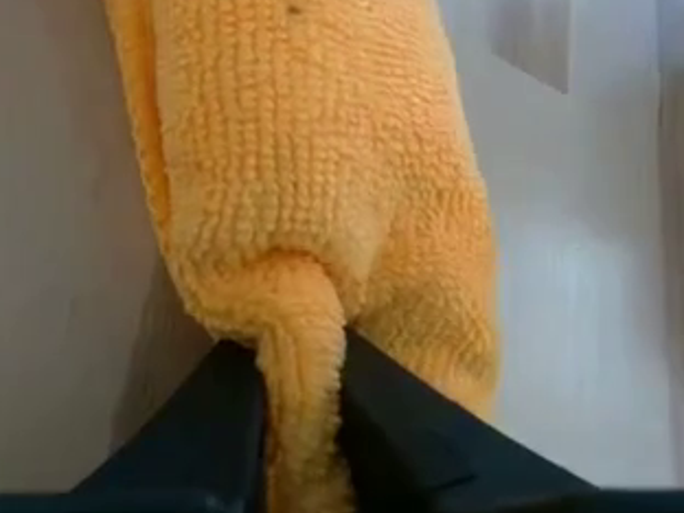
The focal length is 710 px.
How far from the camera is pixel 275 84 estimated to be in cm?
9.9

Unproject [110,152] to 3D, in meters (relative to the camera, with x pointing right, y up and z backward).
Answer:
(-0.038, 0.017, -0.111)

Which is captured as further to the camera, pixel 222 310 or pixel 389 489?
pixel 222 310

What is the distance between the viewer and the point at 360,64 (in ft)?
0.348

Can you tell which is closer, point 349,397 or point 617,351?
point 349,397

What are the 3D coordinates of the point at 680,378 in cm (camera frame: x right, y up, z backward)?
(7.9, -2.9, -18.5)

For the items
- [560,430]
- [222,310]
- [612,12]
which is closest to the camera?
[222,310]

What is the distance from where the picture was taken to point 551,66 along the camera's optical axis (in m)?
0.186

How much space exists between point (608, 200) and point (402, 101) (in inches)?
3.74

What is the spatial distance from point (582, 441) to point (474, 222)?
6.9 cm

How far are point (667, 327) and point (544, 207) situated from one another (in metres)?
0.045

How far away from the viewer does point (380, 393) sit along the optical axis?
8.1 cm

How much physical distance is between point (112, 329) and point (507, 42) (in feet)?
0.400

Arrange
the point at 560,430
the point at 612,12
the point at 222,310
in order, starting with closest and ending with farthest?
the point at 222,310, the point at 560,430, the point at 612,12

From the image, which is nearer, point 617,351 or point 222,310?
point 222,310

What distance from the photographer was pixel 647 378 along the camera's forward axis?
17.8 cm

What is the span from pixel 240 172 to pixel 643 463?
0.123m

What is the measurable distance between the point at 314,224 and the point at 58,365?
0.043 m

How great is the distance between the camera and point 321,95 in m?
0.101

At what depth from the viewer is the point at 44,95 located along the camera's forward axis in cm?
10.7

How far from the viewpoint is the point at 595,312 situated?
0.173 m

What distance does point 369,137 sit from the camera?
104mm

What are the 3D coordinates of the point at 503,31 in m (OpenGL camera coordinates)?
(0.038, 0.054, -0.179)
